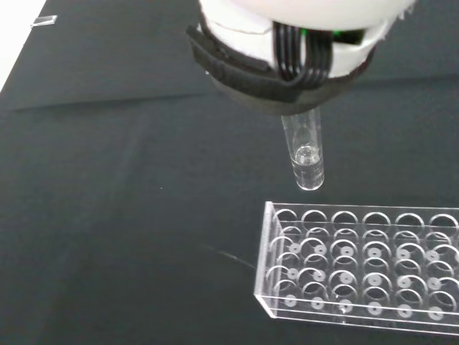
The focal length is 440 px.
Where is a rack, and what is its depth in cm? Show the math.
Pixel: (359, 262)
Endpoints: (355, 326), (360, 206)
Size in the image = √((360 - 355)² + (326 - 206)²) = 120 px
True size ≈ 11.2 cm
Distance = focal length · true size / size in the image = 440 · 11.2 / 120 = 41.1 cm
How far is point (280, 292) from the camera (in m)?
0.41
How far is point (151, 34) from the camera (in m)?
0.65
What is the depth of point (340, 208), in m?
0.43
